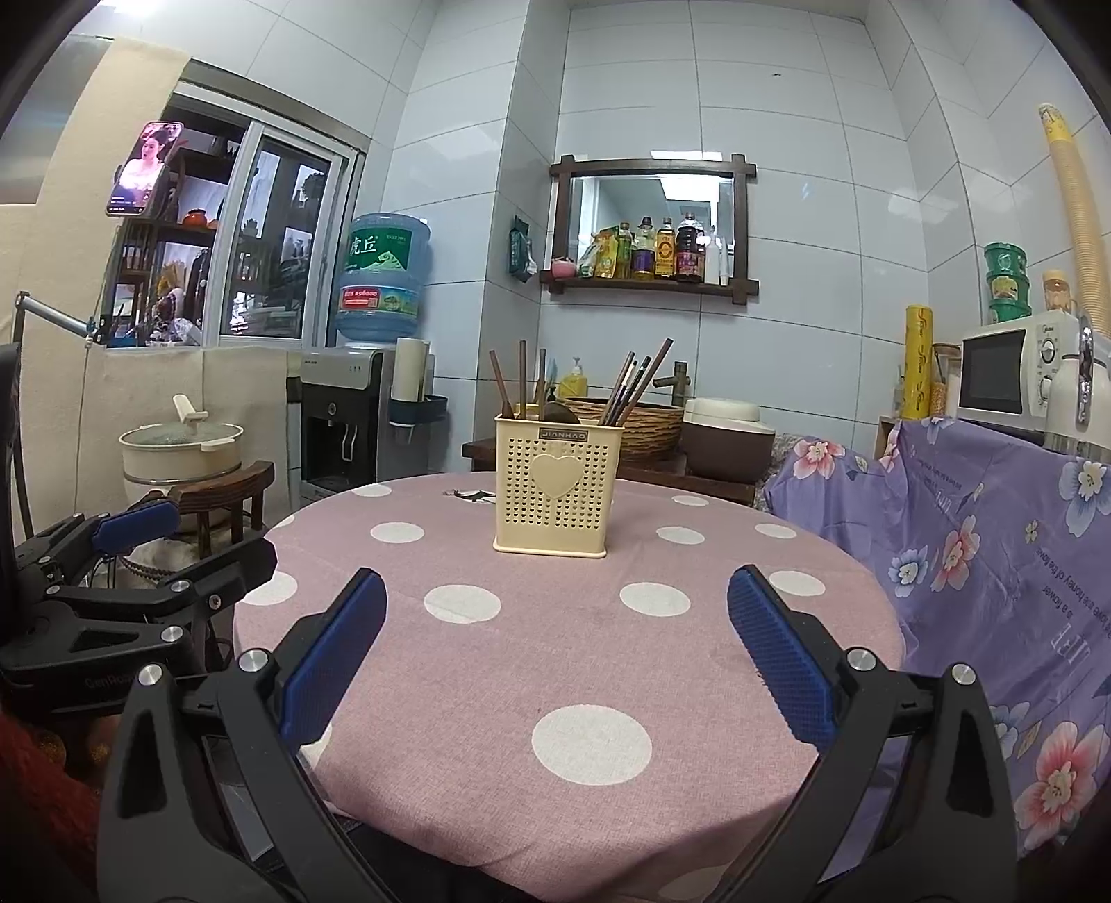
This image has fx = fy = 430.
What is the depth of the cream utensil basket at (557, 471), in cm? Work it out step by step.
True size ≈ 12.9 cm
Edge pixels: (496, 484), (612, 493)
Size in the image = √((612 − 496)² + (493 − 484)²) = 116 px
Distance = focal length × true size ÷ size in the image = 430 × 12.9 ÷ 116 = 47.8 cm
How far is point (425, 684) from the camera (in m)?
0.245
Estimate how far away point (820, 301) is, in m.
1.187
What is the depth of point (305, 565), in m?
0.379
